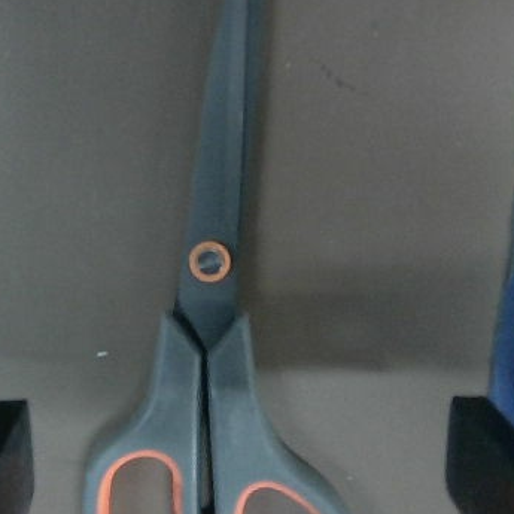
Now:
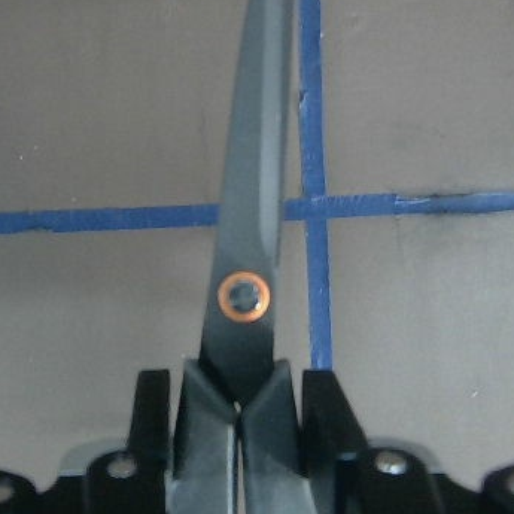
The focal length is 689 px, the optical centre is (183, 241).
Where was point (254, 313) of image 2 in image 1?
moved
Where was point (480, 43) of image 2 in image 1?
out of view
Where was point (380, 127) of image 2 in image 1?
out of view
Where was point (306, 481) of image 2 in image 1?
moved
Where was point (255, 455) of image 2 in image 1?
moved
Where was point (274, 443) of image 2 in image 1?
moved
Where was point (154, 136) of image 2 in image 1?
out of view
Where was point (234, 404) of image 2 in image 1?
moved
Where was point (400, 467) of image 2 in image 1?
on the gripper
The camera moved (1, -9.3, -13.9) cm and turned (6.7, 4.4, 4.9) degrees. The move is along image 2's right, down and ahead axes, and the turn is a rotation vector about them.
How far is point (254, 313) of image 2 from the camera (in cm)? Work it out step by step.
Same point in image 1: it moved, so can't triangulate
Estimated depth ≈ 14.1 cm
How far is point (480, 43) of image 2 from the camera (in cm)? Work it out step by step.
Same point in image 1: out of view, so can't triangulate
Estimated depth ≈ 31.3 cm
